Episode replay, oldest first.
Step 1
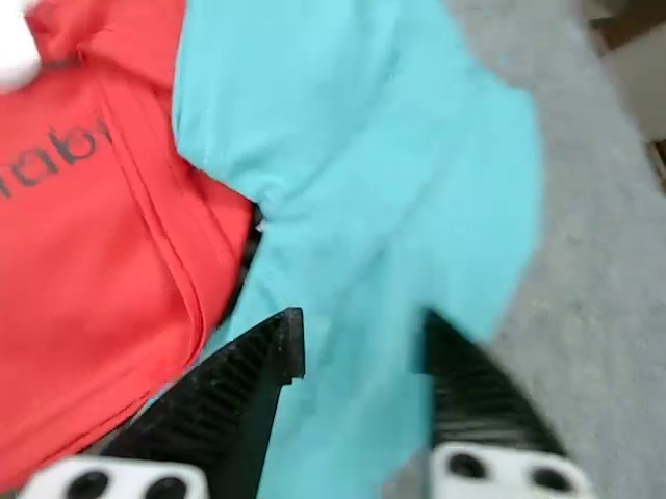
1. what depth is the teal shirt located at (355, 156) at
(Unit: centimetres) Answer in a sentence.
In this image, the depth of the teal shirt located at (355, 156) is roughly 21.6 cm.
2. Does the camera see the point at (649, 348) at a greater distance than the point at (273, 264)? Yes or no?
Yes.
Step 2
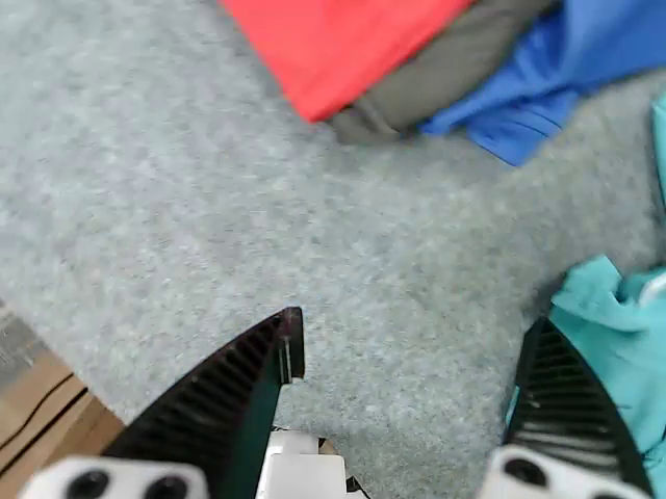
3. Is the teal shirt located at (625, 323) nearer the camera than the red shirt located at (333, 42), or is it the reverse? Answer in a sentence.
Between the teal shirt located at (625, 323) and the red shirt located at (333, 42), the lens is nearest to the red shirt.
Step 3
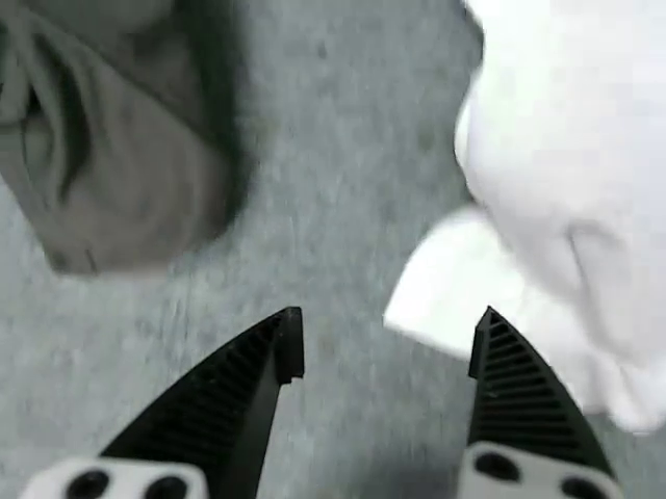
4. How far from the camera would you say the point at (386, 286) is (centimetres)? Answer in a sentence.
The camera is separated from the point at (386, 286) by 22.4 cm.
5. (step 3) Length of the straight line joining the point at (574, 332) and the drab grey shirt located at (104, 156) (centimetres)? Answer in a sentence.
The distance from the point at (574, 332) to the drab grey shirt located at (104, 156) is 19.4 cm.
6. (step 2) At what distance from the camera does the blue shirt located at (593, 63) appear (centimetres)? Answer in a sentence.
Judging by eye, the blue shirt located at (593, 63) is 17.7 cm from the camera.
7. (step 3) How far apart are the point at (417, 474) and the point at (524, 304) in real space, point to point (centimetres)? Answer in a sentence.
distance from the point at (417, 474) to the point at (524, 304) is roughly 10.4 cm
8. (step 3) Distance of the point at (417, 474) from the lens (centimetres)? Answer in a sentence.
The z-distance from the camera to the point at (417, 474) is 24.1 cm.
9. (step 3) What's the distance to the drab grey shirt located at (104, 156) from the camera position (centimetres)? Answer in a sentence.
The scene depth at the drab grey shirt located at (104, 156) is 16.8 cm.
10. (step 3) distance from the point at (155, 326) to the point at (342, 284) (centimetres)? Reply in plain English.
Straight-line distance, the point at (155, 326) to the point at (342, 284): 9.3 cm.
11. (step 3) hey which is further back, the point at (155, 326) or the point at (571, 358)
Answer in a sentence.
Comparing how far the point at (155, 326) and the point at (571, 358) are from the camera, the farther is the point at (155, 326).
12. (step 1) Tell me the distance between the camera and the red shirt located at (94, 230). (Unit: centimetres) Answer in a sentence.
The distance between the lens and the red shirt located at (94, 230) is 18.3 cm.
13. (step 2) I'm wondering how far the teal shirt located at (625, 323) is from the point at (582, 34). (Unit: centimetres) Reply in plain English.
Straight-line distance, the point at (582, 34) to the teal shirt located at (625, 323): 14.3 cm.
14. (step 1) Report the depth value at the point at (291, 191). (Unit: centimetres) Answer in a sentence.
Along the camera's viewing axis, the point at (291, 191) is 20.2 cm out.
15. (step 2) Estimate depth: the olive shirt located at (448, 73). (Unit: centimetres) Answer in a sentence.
In camera coordinates, the olive shirt located at (448, 73) has a depth of 17.0 cm.
